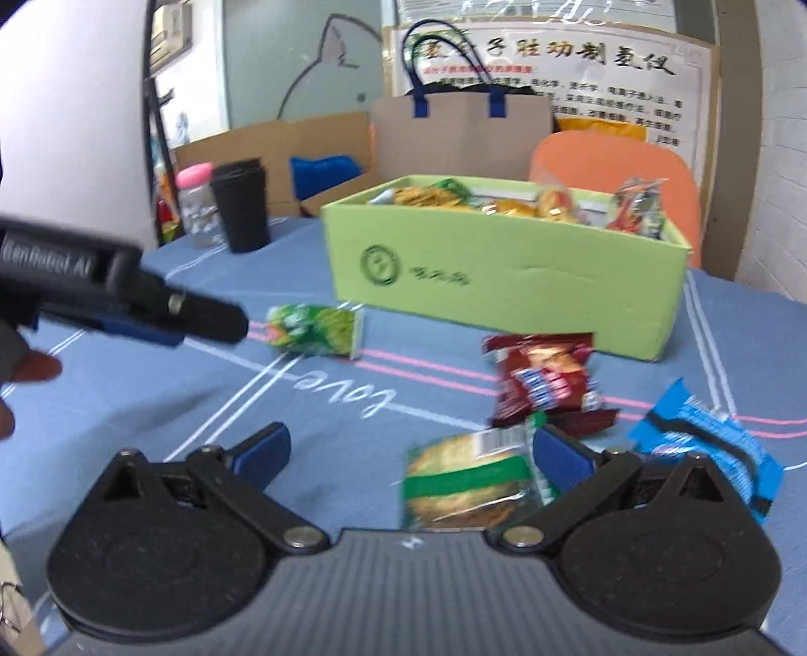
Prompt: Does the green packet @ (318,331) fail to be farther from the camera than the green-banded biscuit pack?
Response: No.

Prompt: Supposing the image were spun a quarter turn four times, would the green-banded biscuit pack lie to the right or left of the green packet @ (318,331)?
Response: Right.

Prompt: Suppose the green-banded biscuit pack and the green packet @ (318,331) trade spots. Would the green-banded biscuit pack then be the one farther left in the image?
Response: Yes.

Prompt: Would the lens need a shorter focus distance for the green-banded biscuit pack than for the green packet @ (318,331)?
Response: Yes.

